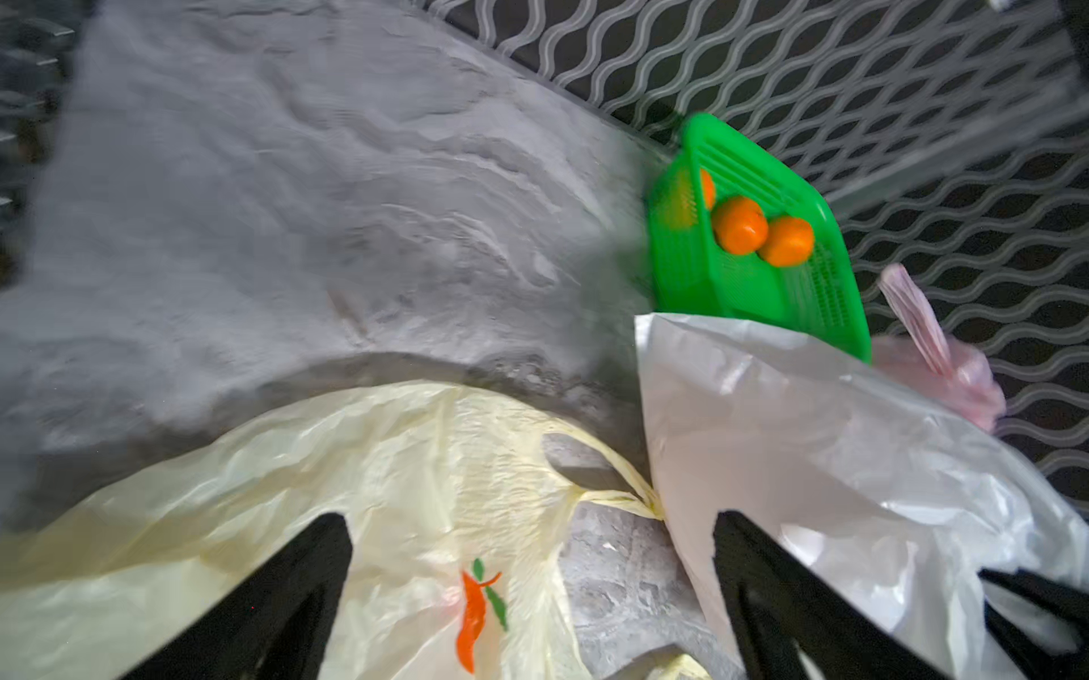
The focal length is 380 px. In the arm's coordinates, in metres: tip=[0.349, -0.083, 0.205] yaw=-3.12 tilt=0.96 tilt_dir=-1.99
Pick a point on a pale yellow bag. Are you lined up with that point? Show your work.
Pale yellow bag: at (421, 459)
Where the gripper would land if it went straight down: (387, 502)
Gap right in the picture ~ 0.020 m
Gap up in the picture ~ 0.024 m
Picture right, in the arm's axes = (cos(yaw), sin(yaw)) = (cos(-3.12), sin(-3.12)) = (-1.000, -0.022)
Picture up, in the arm's axes = (-sin(yaw), cos(yaw)) = (0.022, -1.000)
Move = gap right * picture right + gap up * picture up = 0.020 * (-1.000, -0.022) + 0.024 * (0.022, -1.000) = (-0.019, -0.024) m
New position = tip + move = (0.349, -0.083) + (-0.019, -0.024) = (0.330, -0.107) m
Distance to move = sqrt((-0.019)**2 + (-0.024)**2) = 0.031 m
Lined up (within 0.02 m)? 0.031 >= 0.02, so no
